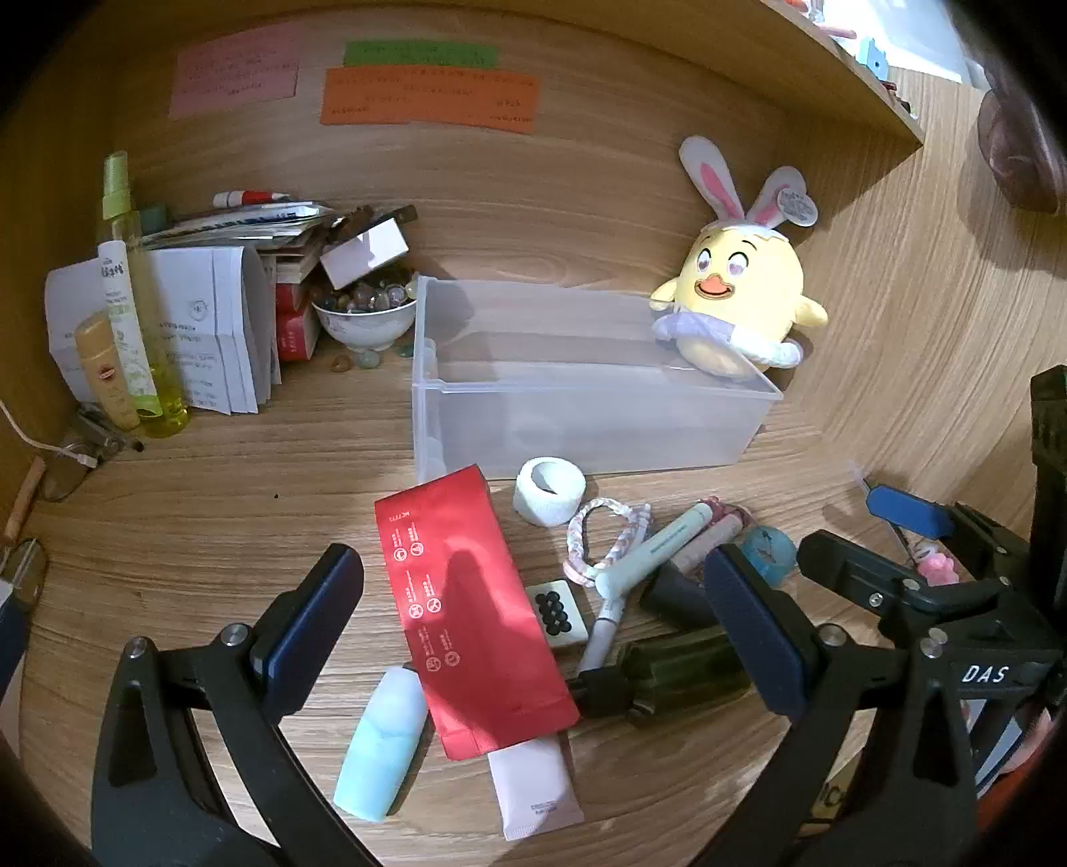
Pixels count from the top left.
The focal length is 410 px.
Which has the larger depth value, the light blue tube seen at <384, 741> or the white tape roll? The white tape roll
Would a ruler show the white tape roll as wider than 2 cm? Yes
how far away is the red packet from the camera in this shot
I need it in cm. ~15.1 cm
